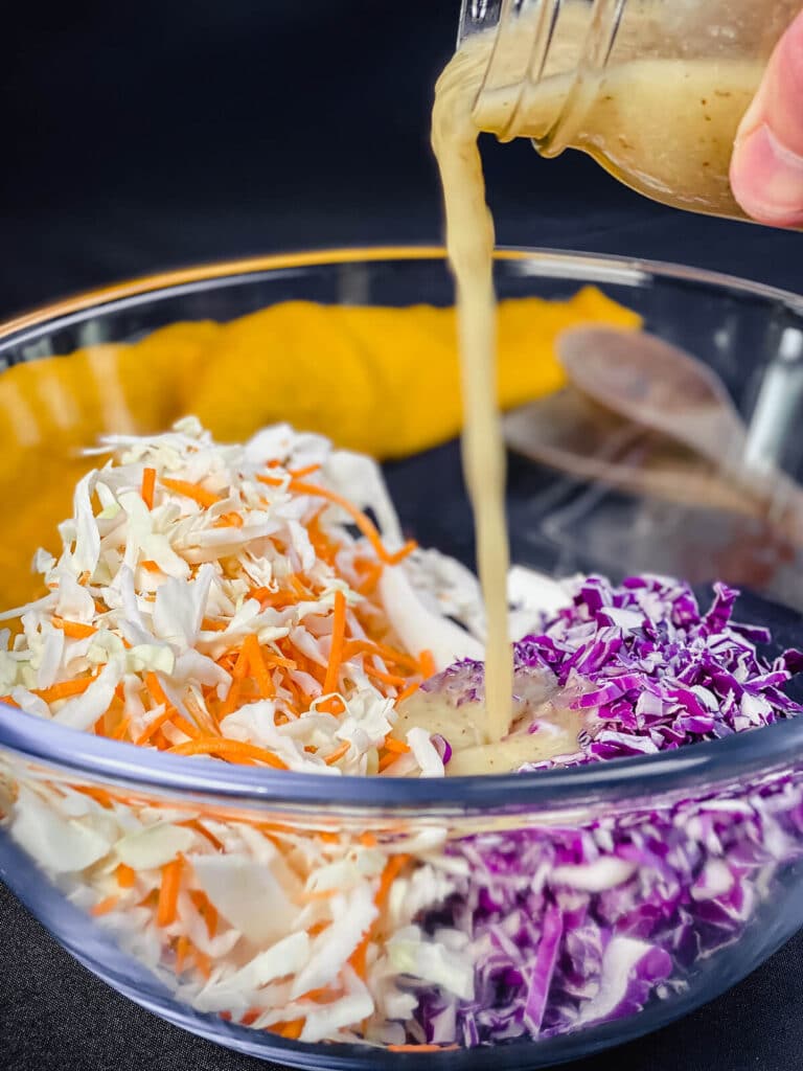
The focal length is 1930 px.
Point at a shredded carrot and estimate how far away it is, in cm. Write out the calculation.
Position in the image: (356, 518)
Opposite edges: (257, 477), (405, 555)
Apparent size = √((405 − 257)² + (555 − 477)²) = 167 px
Physical size ≈ 4.3 cm
Depth = focal length × physical size / apparent size = 1930 × 4.3 / 167 = 49.7 cm
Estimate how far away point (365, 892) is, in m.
0.359
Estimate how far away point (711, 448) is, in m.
0.589
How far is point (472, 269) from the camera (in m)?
0.448
